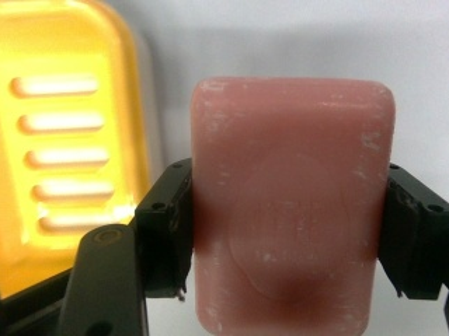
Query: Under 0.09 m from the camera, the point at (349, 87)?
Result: Yes
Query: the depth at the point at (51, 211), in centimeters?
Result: Its depth is about 15.5 cm.
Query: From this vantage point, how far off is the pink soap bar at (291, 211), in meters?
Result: It's 0.076 m away.
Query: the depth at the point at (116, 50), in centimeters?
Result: About 11.7 cm from the camera.
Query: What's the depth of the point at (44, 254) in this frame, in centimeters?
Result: Roughly 15.5 cm from the viewpoint.
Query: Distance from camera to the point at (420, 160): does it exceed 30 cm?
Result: No
